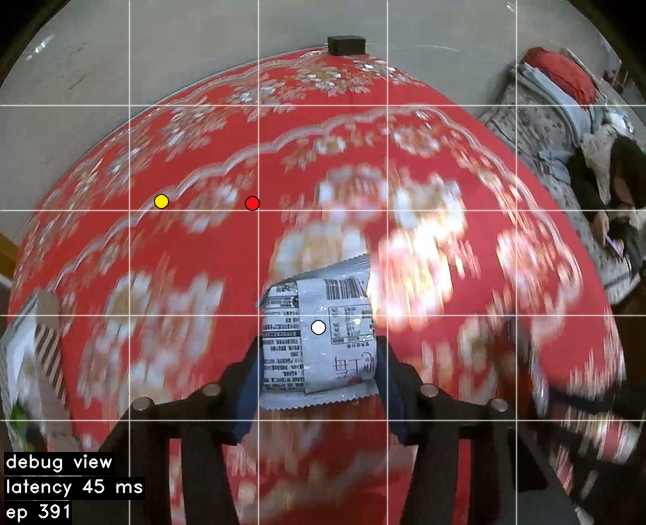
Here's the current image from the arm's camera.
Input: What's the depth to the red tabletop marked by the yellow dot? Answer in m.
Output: 0.19
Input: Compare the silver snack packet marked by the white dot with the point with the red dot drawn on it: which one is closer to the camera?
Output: silver snack packet marked by the white dot
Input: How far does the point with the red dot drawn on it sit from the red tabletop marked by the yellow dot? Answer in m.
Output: 0.10
